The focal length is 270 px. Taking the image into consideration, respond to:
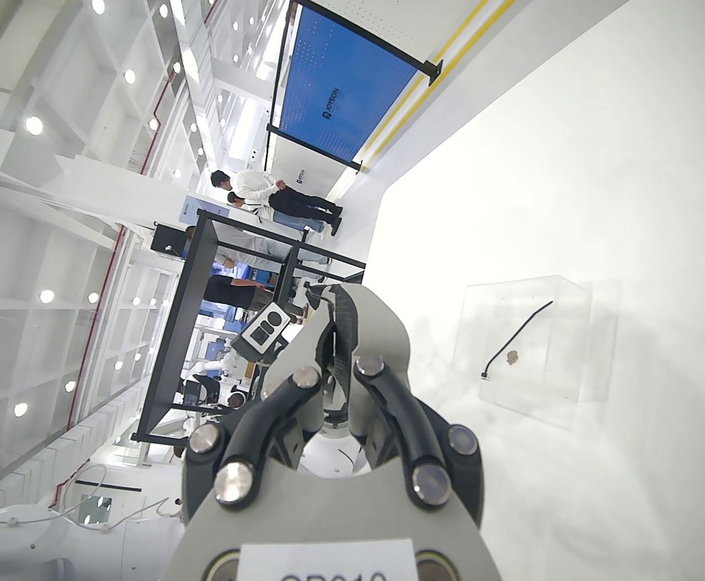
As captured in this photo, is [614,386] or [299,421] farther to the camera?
[614,386]

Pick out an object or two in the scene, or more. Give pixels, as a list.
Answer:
- spare black zip tie (508,345)
- clear plastic box (572,351)

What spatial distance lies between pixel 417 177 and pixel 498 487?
544 mm

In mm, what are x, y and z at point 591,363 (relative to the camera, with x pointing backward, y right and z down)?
(-205, 200, 77)

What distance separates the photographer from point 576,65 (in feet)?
0.930

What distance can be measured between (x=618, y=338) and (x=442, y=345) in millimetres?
212

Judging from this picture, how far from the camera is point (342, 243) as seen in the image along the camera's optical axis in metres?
3.937

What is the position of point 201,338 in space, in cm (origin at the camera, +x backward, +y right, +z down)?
(-609.7, -346.1, 154.8)

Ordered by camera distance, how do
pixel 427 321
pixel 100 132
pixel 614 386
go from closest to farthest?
pixel 614 386, pixel 427 321, pixel 100 132

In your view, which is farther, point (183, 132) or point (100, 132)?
point (183, 132)

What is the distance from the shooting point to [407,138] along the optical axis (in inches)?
105.00

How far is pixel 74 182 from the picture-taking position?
396.2cm

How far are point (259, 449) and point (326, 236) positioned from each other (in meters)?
4.893

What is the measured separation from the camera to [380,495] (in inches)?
2.45

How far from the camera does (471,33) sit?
1.835m

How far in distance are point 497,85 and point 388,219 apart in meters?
1.528

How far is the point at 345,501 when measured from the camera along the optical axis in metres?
0.061

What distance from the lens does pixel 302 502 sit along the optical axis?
6.1 cm
